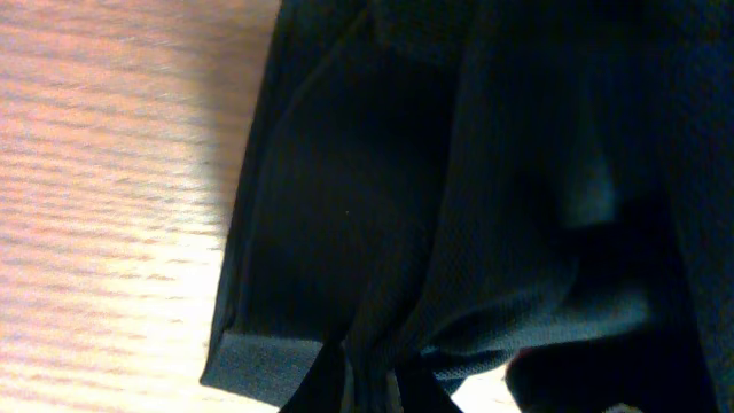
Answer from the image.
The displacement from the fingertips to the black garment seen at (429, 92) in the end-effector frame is 1 cm right, 6 cm up and 2 cm forward.
